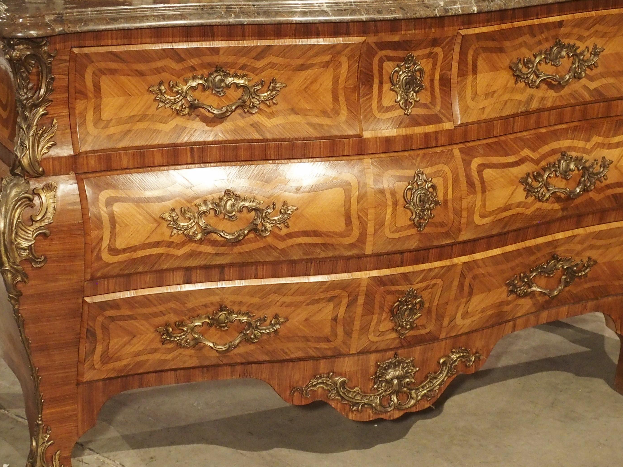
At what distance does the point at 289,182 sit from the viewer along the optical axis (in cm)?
235

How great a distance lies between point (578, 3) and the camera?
2.54 m

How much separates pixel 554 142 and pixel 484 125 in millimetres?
220

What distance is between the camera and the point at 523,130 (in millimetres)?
2586

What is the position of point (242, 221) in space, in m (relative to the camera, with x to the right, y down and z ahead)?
(-0.15, -0.03, 2.34)

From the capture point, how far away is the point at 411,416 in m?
2.94

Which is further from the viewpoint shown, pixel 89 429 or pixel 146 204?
pixel 89 429

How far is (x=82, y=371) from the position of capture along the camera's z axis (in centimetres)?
236

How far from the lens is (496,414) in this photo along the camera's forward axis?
2960 mm

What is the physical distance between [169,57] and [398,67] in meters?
0.51

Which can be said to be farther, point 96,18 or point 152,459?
point 152,459

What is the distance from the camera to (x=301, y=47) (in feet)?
7.50

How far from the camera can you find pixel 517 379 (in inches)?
124

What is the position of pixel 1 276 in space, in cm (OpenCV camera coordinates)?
(-64, 9, 224)

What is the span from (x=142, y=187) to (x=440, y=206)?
680mm

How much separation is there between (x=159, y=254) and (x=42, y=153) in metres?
0.32

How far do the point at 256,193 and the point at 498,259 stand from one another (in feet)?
2.16

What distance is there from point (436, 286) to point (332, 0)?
2.36 feet

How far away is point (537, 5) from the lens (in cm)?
246

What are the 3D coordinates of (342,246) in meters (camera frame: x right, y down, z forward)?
(0.07, 0.03, 2.41)

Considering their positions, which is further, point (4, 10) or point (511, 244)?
point (511, 244)
